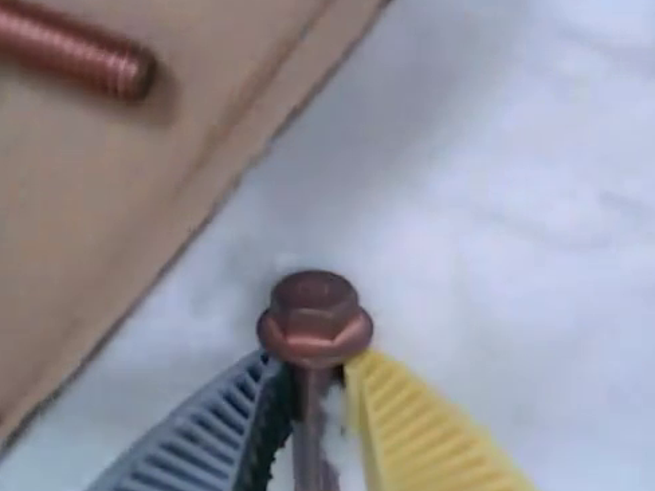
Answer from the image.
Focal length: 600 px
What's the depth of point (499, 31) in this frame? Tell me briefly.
It's about 0.105 m away.
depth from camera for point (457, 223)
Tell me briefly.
Roughly 0.119 m.
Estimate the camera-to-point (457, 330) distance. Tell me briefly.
0.129 m from the camera.
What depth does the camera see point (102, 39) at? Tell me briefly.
0.102 m, roughly.
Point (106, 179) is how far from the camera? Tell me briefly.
It's roughly 0.115 m from the lens.
